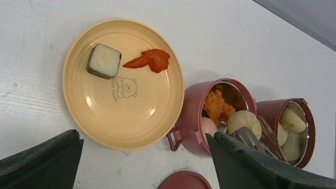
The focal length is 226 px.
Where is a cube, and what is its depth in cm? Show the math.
Pixel: (103, 60)
Opposite edges: (89, 56), (119, 67)
Span in pixels = sqrt((119 - 89)^2 + (67 - 56)^2) = 32 px
Physical span ≈ 4.4 cm
Distance from the camera = focal length * physical span / span in pixels = 226 * 4.4 / 32 = 31.1 cm
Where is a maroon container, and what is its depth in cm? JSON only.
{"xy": [192, 112], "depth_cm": 37.1}
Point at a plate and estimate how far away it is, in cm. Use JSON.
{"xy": [106, 122], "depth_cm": 34.2}
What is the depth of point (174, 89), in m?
0.398
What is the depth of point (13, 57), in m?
0.290
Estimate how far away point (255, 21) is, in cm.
54.5
